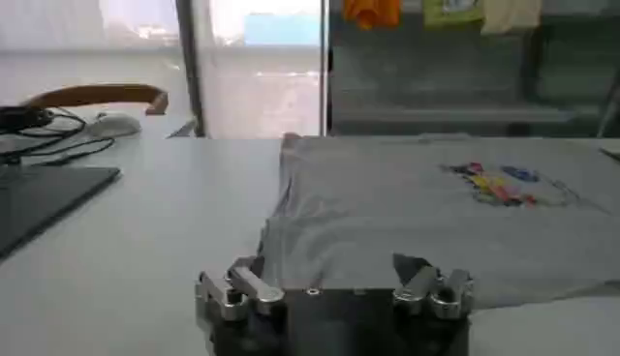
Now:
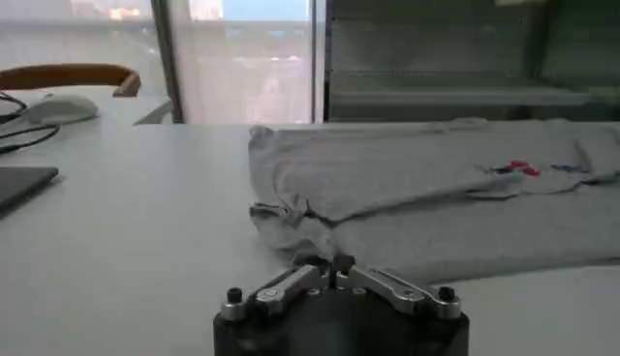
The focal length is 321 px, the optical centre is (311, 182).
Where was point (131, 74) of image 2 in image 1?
[161, 93]
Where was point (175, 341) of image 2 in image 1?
[202, 262]
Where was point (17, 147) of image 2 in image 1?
[84, 154]
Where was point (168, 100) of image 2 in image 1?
[194, 117]
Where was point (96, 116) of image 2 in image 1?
[139, 131]
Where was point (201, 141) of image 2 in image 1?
[220, 151]
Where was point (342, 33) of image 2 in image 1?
[345, 54]
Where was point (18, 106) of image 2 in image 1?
[79, 123]
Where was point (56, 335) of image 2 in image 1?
[135, 258]
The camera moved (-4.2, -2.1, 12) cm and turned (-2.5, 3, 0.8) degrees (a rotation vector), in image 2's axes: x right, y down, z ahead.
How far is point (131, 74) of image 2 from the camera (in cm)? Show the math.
Same point in image 1: (161, 93)
Lens distortion: small
Corrected for the turn = (161, 93) rotated by (2.5, -3, -0.8) degrees = (136, 77)
Parallax in x = 136 − 131 = 5 px, too small to triangulate
Depth ≈ 131.3 cm
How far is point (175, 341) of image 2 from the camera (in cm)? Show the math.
Same point in image 1: (202, 262)
Lens distortion: small
Corrected for the turn = (202, 262) rotated by (2.5, -3, -0.8) degrees = (185, 250)
Parallax in y = 250 − 341 = -91 px
Pixels from centre = 250 − 182 = 68 px
Depth = (focal length × move down − pixels from centre × move ahead) ÷ parallax = (321 × (-2.1) − 68 × 12) ÷ (-91) = (-674.1 − 816) ÷ (-91) = -1490.1 ÷ (-91) = 16.4 cm
